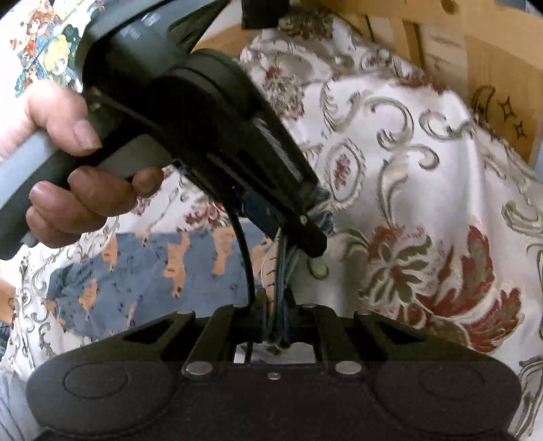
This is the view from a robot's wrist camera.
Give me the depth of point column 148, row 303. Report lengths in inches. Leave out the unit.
12.6
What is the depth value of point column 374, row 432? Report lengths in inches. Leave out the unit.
1.3
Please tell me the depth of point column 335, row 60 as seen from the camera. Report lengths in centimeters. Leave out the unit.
45.7
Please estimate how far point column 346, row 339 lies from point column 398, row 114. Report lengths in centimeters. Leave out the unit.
23.0
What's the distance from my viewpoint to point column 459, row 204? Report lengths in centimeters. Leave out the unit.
14.0
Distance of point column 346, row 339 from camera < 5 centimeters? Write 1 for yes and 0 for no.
0
